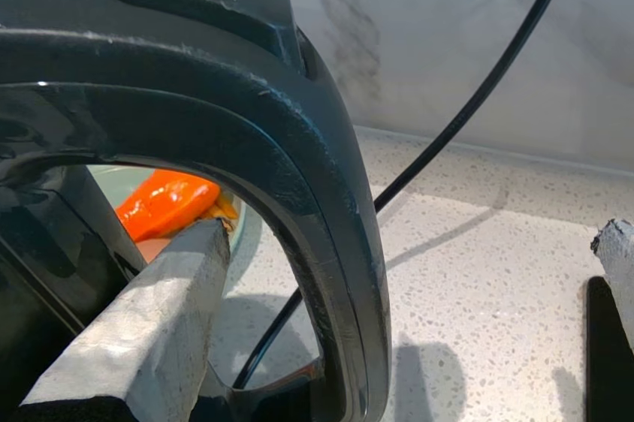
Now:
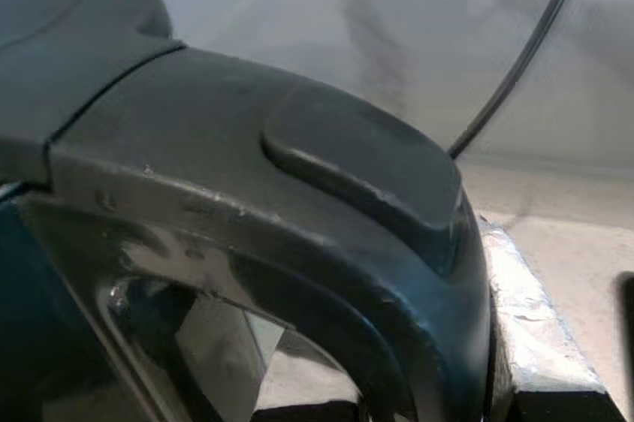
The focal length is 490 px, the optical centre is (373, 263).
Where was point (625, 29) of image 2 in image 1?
[617, 21]
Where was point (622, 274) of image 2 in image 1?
[593, 277]
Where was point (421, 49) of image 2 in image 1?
[398, 27]
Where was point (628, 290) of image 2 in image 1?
[597, 294]
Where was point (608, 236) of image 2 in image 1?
[584, 236]
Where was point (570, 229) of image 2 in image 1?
[545, 226]
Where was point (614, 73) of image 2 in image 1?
[601, 68]
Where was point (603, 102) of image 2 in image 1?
[588, 97]
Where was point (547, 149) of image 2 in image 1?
[526, 142]
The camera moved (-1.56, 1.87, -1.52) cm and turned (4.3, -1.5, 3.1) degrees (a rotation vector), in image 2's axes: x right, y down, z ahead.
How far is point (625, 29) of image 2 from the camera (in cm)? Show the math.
Same point in image 1: (617, 21)
Lens distortion: small
Corrected for the turn = (617, 21) rotated by (-4.3, 1.5, -3.1) degrees = (612, 50)
Shift in y = 50 - 29 = 21 px
Pixels from centre = 50 - 263 = -213 px
Depth = (focal length * move down - pixels from centre * move ahead) / shift = (490 * 1.87 - (-213) * (-1.52)) / 21 = (916.3 - 323.76) / 21 = 592.54 / 21 = 28.2 cm
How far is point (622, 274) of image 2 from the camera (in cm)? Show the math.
Same point in image 1: (593, 277)
Lens distortion: small
Corrected for the turn = (593, 277) rotated by (-4.3, 1.5, -3.1) degrees = (611, 302)
Shift in y = 302 - 274 = 28 px
Pixels from centre = 302 - 263 = 39 px
Depth = (focal length * move down - pixels from centre * move ahead) / shift = (490 * 1.87 - 39 * (-1.52)) / 28 = (916.3 - (-59.28)) / 28 = 975.58 / 28 = 34.8 cm
